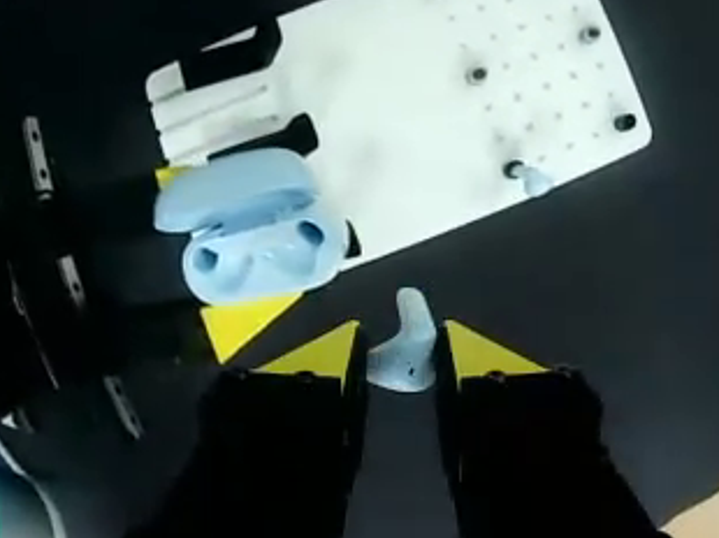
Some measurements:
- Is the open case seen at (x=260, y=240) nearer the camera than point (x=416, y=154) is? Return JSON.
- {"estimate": true}
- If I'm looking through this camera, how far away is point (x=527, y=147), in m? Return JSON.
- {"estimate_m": 0.275}
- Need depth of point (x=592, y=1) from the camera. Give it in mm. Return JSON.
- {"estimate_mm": 254}
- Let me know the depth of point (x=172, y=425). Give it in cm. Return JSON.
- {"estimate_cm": 33.5}
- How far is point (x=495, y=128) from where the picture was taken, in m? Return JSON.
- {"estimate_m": 0.274}
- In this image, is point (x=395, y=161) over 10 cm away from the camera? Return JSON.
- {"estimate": true}
